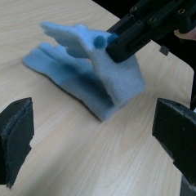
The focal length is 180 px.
The spot at 86,15 is at a depth of 39 centimetres.
The segment joining the raised glove located at 117,77 and the spot at 154,79 has a length of 17 centimetres.
How much farther the spot at 126,137 is than the spot at 181,34 from the camera: 3 centimetres.
The distance between the lens and the raised glove located at 117,77 is 17 centimetres.
From where the picture was taken, the spot at 9,47 is about 21 centimetres away.
